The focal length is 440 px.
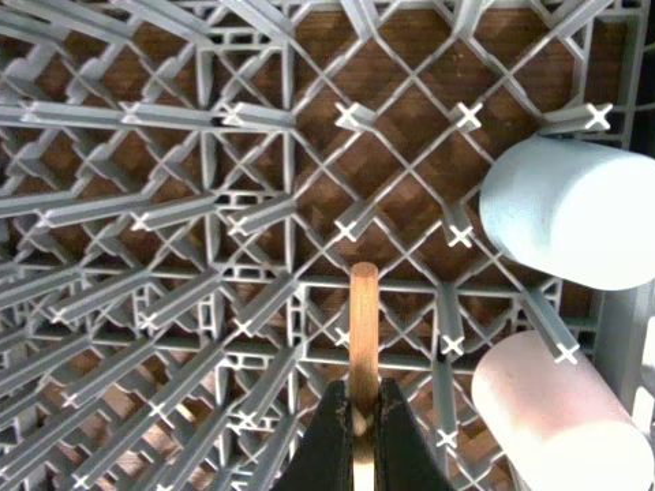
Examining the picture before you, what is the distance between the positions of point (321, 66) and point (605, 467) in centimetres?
27.0

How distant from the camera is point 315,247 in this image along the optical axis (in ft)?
0.965

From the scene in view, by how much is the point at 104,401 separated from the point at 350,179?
0.858ft

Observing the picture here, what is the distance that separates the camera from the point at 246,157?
0.279 m

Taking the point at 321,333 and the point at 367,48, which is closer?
the point at 367,48

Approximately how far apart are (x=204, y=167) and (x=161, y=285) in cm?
9.4

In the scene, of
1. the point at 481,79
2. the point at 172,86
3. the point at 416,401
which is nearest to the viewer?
the point at 481,79

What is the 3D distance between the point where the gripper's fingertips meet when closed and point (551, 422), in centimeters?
15.4

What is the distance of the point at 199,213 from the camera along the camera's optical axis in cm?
27.7

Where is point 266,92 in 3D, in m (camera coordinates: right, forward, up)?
(-0.038, 0.289, 0.099)

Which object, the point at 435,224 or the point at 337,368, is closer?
the point at 435,224

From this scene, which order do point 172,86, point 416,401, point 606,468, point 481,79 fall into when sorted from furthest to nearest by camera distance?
point 416,401 > point 172,86 > point 481,79 > point 606,468

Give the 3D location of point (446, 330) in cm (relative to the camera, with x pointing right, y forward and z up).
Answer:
(5.9, 21.4, -4.2)

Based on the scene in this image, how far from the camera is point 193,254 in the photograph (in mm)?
311

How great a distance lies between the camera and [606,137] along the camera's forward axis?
240mm

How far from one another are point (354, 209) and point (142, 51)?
0.176m

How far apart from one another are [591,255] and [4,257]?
0.389 m

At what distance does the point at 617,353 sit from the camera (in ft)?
0.786

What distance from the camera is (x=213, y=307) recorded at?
0.317 meters

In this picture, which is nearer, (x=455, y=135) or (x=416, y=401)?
(x=455, y=135)

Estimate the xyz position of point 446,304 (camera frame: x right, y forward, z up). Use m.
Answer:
(0.068, 0.247, -0.034)

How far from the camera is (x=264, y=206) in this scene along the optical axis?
0.809 feet

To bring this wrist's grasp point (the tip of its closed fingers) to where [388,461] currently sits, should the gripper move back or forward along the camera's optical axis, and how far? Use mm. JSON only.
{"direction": "back", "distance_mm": 34}

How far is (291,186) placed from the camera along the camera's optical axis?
28.9 centimetres

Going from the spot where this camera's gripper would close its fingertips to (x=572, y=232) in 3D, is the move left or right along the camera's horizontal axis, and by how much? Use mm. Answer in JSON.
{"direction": "right", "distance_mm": 91}

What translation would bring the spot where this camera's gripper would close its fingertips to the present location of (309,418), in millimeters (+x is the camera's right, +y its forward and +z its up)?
(-21, 234, -94)

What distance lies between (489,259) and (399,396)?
0.202 meters
